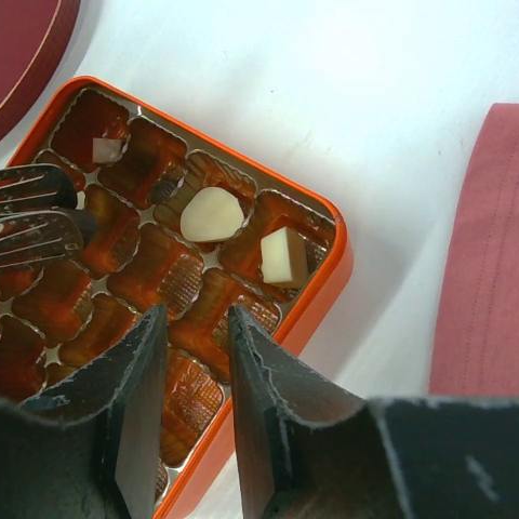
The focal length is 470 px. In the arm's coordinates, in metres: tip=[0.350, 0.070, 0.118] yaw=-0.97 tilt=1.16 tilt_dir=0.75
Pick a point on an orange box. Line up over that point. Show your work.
Orange box: pixel (80, 297)
Going straight down, the gripper lands at: (267, 339)
Offset right in the image ~ -0.106 m
Offset up in the image ~ 0.027 m
Image right, in the arm's axes = (cos(yaw), sin(yaw)) = (cos(-0.97), sin(-0.97)) = (0.565, -0.825)
Image up, in the arm's axes = (-sin(yaw), cos(yaw)) = (0.825, 0.565)
Move = offset right * image right + offset up * image up = -0.106 * (0.565, -0.825) + 0.027 * (0.825, 0.565) = (-0.038, 0.103) m
Target = tip + move = (0.350, 0.070) + (-0.038, 0.103) = (0.312, 0.173) m
Length of the move = sqrt((-0.038)**2 + 0.103**2) = 0.110 m
Lined up before moving (within 0.02 m)? 0.110 >= 0.02, so no
